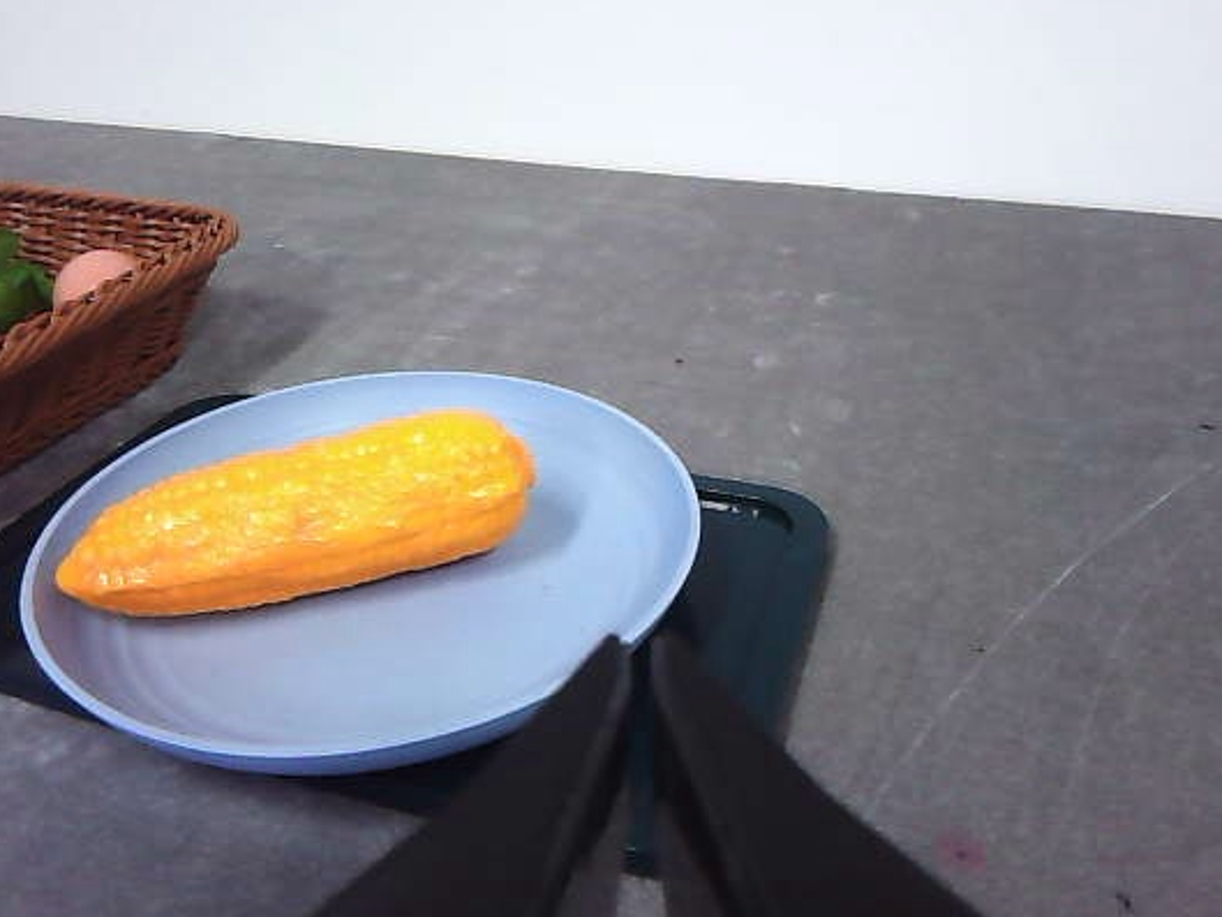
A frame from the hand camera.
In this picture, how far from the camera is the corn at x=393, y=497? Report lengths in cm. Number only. 30.8
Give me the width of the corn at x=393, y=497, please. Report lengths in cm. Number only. 4.4
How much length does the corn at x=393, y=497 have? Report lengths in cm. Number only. 13.8
